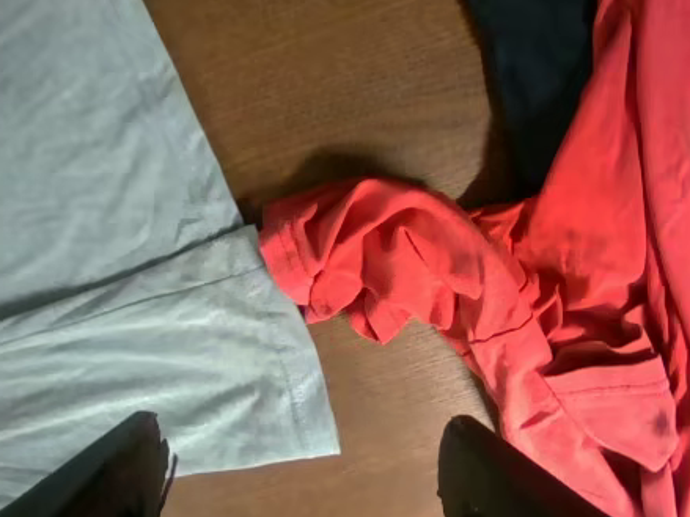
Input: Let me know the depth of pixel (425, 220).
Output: approx. 24.9 centimetres
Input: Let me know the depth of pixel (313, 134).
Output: approx. 26.5 centimetres
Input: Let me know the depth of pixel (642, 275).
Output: approx. 26.6 centimetres
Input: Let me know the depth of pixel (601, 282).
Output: approx. 26.6 centimetres
